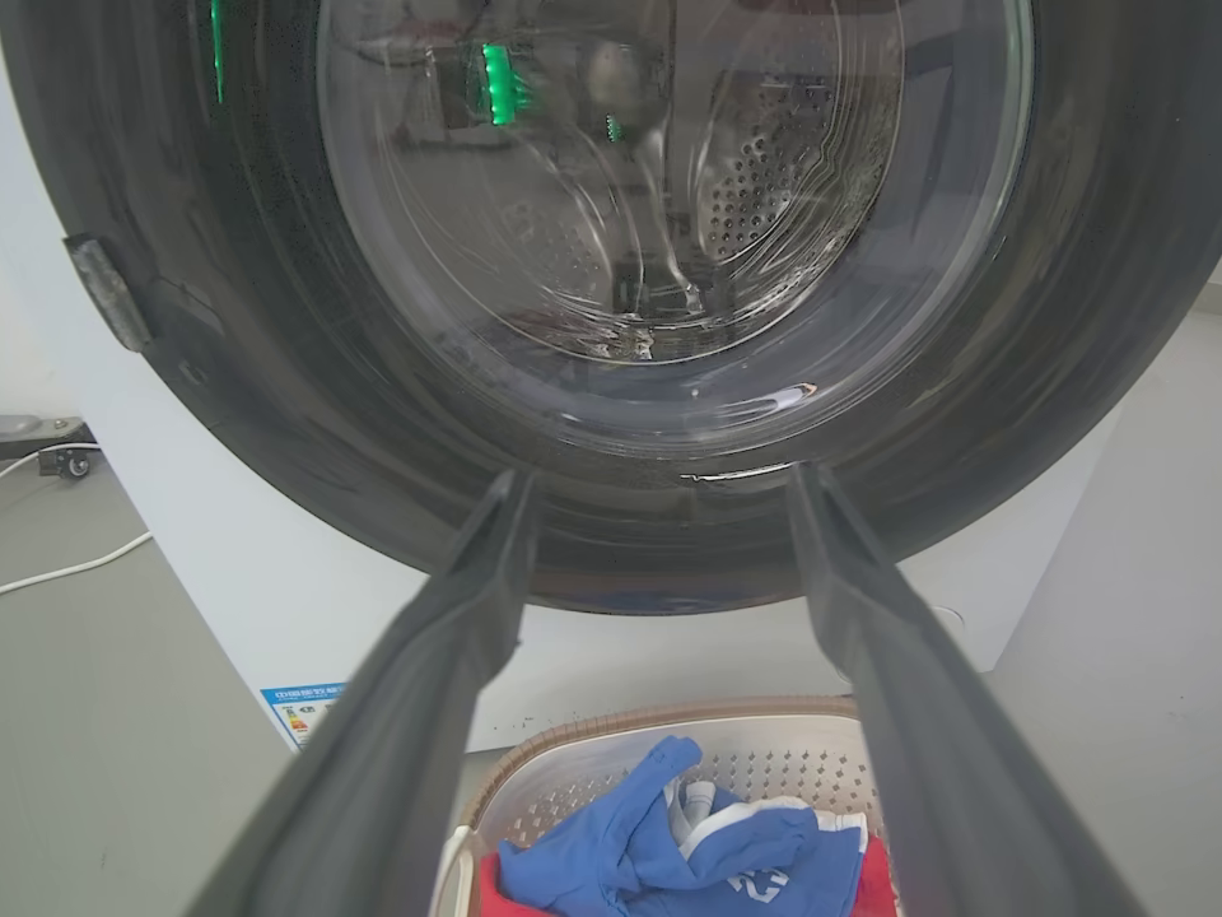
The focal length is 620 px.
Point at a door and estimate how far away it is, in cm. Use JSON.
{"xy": [1092, 317], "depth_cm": 30.5}
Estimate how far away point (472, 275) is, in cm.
32.1
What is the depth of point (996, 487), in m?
0.351
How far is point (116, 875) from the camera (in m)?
0.460
